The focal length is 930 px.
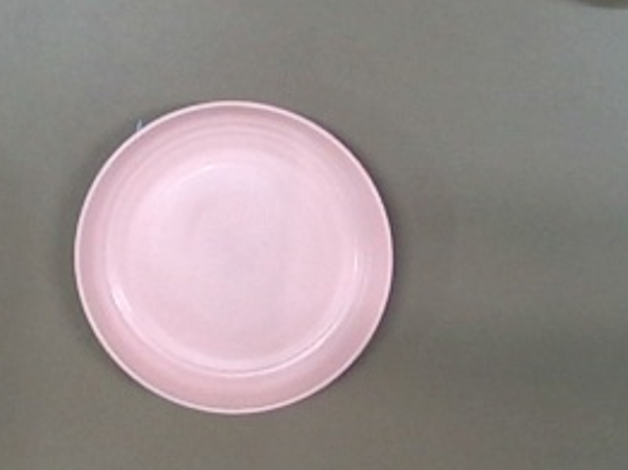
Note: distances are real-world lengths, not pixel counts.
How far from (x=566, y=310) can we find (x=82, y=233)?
315 millimetres

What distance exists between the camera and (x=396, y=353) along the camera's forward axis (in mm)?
620

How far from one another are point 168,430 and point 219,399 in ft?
0.150

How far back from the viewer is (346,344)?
0.608 m

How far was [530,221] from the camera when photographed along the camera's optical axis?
0.610m

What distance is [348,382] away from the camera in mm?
621

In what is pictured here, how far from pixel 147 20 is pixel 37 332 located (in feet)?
0.711

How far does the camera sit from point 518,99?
0.596 metres

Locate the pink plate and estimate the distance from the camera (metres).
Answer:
(236,255), 0.602 metres

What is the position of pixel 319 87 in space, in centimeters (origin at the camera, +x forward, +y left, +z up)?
(58.8, -0.3, 9.3)

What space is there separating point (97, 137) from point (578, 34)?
0.307 metres

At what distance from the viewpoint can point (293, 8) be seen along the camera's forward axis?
57.9 cm

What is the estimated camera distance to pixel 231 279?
0.605 meters

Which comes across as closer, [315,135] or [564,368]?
[315,135]

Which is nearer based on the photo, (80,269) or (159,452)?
(80,269)

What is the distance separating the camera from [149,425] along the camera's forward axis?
618 millimetres

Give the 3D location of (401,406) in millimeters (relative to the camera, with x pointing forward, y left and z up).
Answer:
(626, -56, -113)
